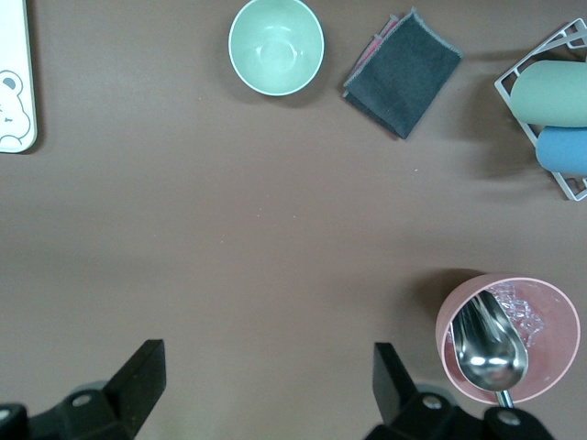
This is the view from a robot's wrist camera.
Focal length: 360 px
<question>Point to the pink bowl, then give the depth in centimetres. It may not be in the frame, in which case answer 'none'.</question>
<answer>(548, 358), 53.5 cm</answer>
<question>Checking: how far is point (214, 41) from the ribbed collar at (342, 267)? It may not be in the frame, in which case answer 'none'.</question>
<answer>none</answer>
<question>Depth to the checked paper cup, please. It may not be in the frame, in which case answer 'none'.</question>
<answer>none</answer>
